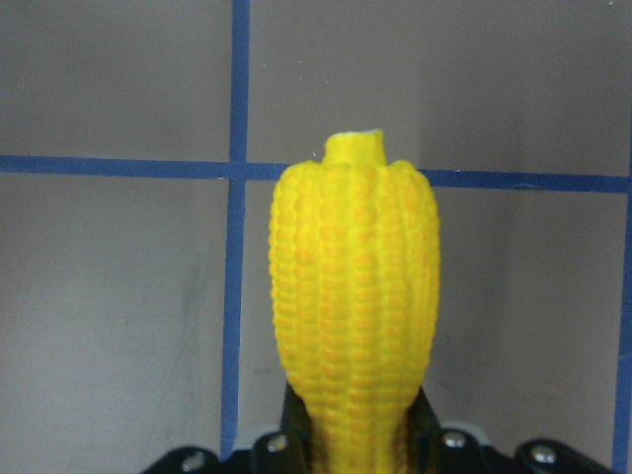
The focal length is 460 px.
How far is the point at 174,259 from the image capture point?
26.9 centimetres

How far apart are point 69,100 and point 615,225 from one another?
0.327 m

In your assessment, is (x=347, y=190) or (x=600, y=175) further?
(x=600, y=175)

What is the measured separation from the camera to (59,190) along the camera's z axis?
0.267 metres

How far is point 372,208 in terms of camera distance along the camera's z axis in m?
0.133

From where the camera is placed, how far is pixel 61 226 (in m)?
0.268

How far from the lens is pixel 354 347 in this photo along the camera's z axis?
13.5cm

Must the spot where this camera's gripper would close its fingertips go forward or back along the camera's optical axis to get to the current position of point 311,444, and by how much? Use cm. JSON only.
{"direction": "back", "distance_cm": 2.1}

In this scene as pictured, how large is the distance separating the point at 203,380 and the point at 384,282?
0.179 metres

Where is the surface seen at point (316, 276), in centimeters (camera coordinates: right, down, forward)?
(0.0, 1.1, 13.6)

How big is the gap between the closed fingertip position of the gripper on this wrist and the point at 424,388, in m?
0.126

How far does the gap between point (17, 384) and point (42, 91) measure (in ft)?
0.571

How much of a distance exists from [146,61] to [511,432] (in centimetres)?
30.6

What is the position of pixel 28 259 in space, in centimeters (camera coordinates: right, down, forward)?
(-17.0, 1.2, 26.9)

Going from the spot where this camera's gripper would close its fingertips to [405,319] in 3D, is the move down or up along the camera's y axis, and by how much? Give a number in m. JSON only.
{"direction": "up", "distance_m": 0.034}

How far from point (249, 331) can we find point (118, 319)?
0.253ft

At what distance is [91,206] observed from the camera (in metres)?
0.267

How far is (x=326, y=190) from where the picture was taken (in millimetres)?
135

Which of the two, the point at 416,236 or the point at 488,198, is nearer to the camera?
the point at 416,236

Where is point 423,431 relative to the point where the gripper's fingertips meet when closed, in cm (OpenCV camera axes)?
(1.6, -0.7, -3.9)

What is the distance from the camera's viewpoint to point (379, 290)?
0.435 ft

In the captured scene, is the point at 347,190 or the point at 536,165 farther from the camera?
the point at 536,165

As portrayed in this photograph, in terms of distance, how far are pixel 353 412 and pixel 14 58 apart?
10.75 inches

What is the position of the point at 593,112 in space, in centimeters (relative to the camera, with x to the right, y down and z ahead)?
(16.1, -7.4, 26.5)

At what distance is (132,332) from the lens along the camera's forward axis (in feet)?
0.889
